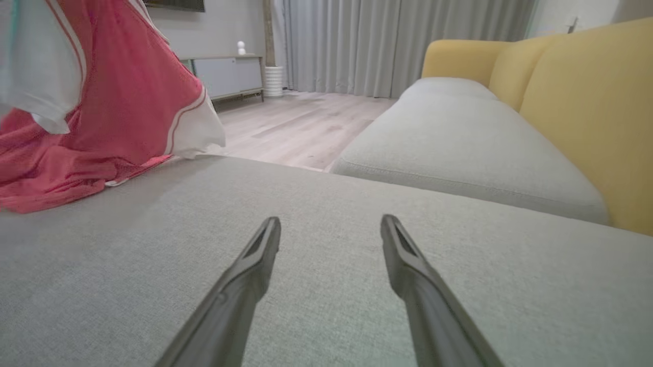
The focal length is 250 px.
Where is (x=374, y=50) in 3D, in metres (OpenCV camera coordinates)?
(0.613, -2.003, 3.232)

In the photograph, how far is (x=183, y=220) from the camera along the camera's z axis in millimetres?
279

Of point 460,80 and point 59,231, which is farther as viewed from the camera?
point 460,80

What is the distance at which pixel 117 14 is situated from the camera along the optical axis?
0.293 metres

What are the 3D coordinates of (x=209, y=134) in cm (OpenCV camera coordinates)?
(-22.0, -13.1, 47.0)

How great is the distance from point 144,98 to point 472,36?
11.675 ft

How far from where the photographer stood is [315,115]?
94.74 inches

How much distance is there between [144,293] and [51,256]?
132 millimetres

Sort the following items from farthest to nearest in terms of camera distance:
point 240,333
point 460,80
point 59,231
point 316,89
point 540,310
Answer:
point 316,89 → point 460,80 → point 59,231 → point 540,310 → point 240,333

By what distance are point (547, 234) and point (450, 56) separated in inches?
100.47

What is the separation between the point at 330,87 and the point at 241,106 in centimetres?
151.5

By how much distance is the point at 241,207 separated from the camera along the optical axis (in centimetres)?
30.2

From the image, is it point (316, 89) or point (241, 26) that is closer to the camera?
point (241, 26)

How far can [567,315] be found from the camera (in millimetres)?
182

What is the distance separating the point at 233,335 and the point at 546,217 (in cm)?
39.4

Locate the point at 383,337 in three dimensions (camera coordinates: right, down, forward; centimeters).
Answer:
(3.8, 9.0, 16.8)

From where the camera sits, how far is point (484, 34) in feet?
8.978

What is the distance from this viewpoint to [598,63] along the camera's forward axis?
0.630 meters

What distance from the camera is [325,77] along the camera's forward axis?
3.639 m

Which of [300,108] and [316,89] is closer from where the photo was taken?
[300,108]

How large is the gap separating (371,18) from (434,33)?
2.601ft

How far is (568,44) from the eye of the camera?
87.0 centimetres

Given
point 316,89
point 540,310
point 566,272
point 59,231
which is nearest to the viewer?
point 540,310
